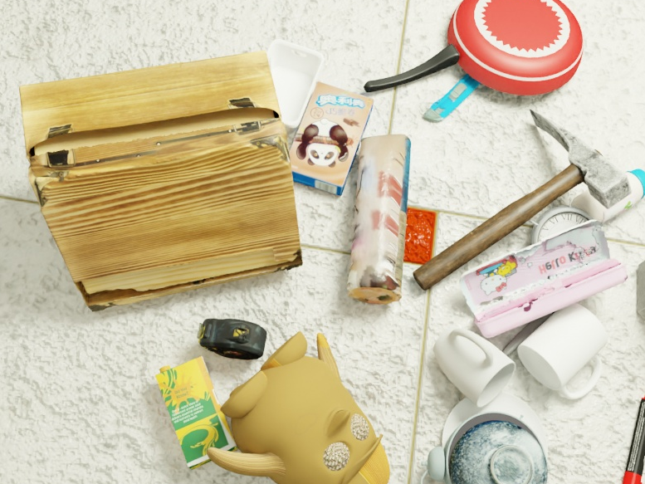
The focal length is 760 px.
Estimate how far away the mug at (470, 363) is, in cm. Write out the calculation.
Opposite edges: (441, 337), (501, 391)
Real size parallel to the image plane ≈ 10.1 cm
Size in pixels = √((501 - 441)² + (391 - 337)²) = 81 px
Distance from the camera = focal length · real size / size in pixels = 760 · 10.1 / 81 = 94.8 cm
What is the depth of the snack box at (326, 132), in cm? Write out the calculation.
Opposite edges: (345, 90), (310, 186)
Real size parallel to the image plane ≈ 14.4 cm
Size in pixels = √((345 - 310)² + (186 - 90)²) = 102 px
Distance from the camera = focal length · real size / size in pixels = 760 · 14.4 / 102 = 107.3 cm
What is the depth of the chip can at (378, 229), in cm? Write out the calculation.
Opposite edges: (386, 134), (373, 303)
Real size parallel to the image plane ≈ 22.7 cm
Size in pixels = √((386 - 373)² + (303 - 134)²) = 169 px
Distance from the camera = focal length · real size / size in pixels = 760 · 22.7 / 169 = 102.1 cm
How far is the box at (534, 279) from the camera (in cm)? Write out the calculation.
Opposite edges: (468, 307), (608, 248)
Real size parallel to the image plane ≈ 19.7 cm
Size in pixels = √((608 - 468)² + (307 - 248)²) = 152 px
Distance from the camera = focal length · real size / size in pixels = 760 · 19.7 / 152 = 98.5 cm
